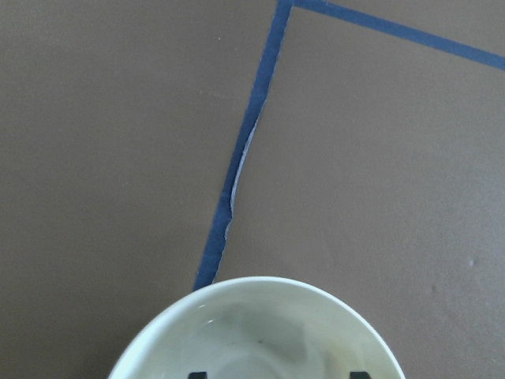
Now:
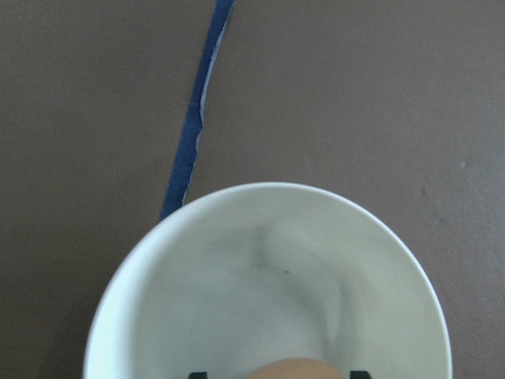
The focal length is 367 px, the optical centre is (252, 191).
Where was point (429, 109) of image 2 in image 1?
[441, 208]
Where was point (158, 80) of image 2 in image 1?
[193, 171]
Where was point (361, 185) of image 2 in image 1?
[376, 279]
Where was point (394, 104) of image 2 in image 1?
[409, 202]
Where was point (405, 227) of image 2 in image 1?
[416, 321]
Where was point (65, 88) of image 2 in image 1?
[107, 175]
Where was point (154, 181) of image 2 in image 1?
[184, 267]
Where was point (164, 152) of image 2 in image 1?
[195, 240]
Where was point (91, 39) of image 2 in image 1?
[134, 130]
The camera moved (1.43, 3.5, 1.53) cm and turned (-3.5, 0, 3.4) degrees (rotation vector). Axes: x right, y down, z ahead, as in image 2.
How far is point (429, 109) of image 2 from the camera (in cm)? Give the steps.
In image 1: (441, 208)
Lens distortion: small
With the camera's turn undone = (441, 208) rotated by (3.5, 0, -3.4) degrees = (441, 174)
Shift in y = 174 − 109 = 65 px
Pixels from centre = 174 − 191 = -17 px
Depth = (focal length × move down − pixels from centre × move ahead) / shift = (367 × 3.5 − (-17) × 1.53) / 65 = (1284.5 − (-26.01)) / 65 = 1310.51 / 65 = 20.2 cm
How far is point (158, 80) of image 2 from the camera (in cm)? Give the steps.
In image 1: (193, 171)
Lens distortion: small
With the camera's turn undone = (193, 171) rotated by (3.5, 0, -3.4) degrees = (191, 152)
Shift in y = 152 − 80 = 72 px
Pixels from centre = 152 − 191 = -39 px
Depth = (focal length × move down − pixels from centre × move ahead) / shift = (367 × 3.5 − (-39) × 1.53) / 72 = (1284.5 − (-59.67)) / 72 = 1344.17 / 72 = 18.7 cm
